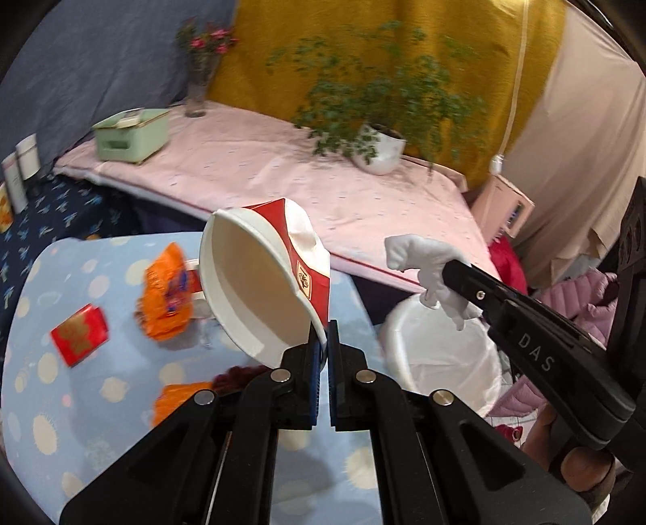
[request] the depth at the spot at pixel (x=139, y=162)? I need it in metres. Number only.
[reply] 0.450
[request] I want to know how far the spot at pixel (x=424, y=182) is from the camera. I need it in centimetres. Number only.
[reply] 81.5
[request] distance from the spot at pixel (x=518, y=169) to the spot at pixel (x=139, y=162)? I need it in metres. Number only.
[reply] 1.266
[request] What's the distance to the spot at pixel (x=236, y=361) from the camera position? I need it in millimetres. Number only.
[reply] 282
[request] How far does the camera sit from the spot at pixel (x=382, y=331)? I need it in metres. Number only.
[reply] 0.378
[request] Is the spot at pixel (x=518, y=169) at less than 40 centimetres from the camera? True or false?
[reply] False
